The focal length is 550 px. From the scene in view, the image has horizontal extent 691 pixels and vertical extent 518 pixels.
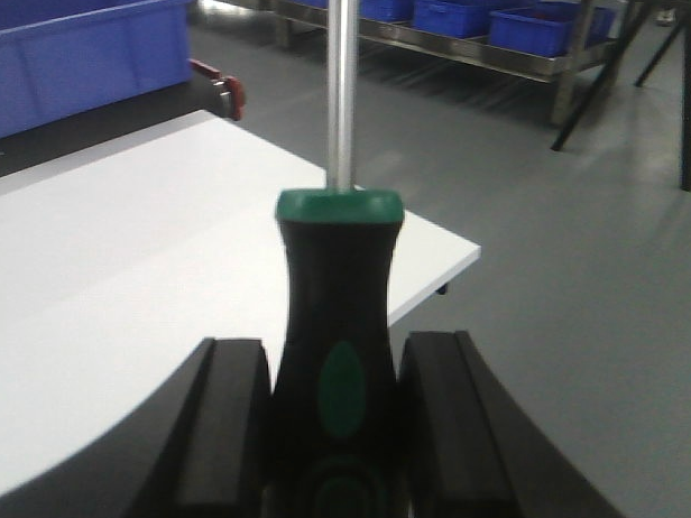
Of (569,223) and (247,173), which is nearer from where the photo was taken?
(247,173)

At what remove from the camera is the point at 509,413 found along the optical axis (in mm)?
88

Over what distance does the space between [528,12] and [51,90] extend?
2.53 m

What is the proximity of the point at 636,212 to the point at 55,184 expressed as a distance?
2.00 metres

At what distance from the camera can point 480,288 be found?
1.80 meters

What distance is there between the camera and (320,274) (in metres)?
0.10

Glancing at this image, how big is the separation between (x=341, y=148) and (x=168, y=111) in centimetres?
94.5

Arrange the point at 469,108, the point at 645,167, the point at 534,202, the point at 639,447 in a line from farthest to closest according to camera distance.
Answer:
1. the point at 469,108
2. the point at 645,167
3. the point at 534,202
4. the point at 639,447

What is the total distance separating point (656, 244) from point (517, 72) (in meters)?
1.05

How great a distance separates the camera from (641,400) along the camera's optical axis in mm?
1466

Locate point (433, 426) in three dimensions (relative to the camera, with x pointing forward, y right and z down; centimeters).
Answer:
(8.4, 1.3, 2.5)

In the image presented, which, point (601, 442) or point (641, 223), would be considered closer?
point (601, 442)

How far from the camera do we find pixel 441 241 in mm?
774

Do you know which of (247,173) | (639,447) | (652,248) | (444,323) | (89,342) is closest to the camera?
(89,342)

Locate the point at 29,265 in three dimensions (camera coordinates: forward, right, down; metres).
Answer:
(0.737, -0.420, 0.008)

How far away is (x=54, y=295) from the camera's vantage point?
689mm

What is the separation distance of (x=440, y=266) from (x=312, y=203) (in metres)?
0.65

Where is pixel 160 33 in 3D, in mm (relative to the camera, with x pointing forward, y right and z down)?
(1053, -356, -437)

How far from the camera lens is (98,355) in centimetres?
61.0

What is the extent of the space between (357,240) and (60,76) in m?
1.05

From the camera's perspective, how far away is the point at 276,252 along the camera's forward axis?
2.485 feet

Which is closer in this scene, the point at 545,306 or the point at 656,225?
the point at 545,306

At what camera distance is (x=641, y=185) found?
2.29 meters
